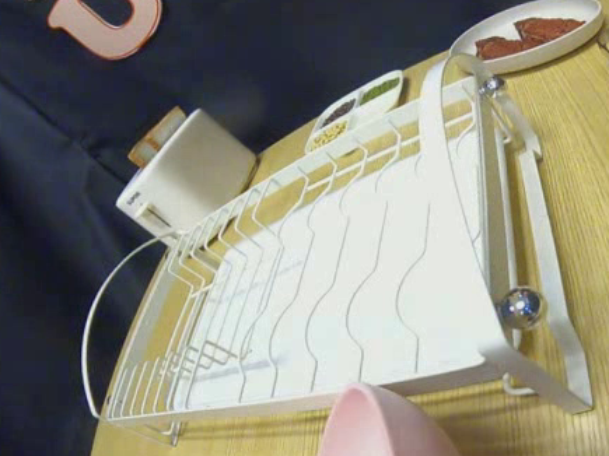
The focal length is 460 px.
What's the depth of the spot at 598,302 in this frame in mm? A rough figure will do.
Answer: It's roughly 197 mm from the lens.
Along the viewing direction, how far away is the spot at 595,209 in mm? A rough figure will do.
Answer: Somewhere near 238 mm.
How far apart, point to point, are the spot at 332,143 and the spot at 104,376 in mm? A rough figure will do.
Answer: 867 mm
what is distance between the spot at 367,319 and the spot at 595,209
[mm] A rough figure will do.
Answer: Roughly 169 mm.
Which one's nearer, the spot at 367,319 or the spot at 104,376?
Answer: The spot at 367,319 is nearer.
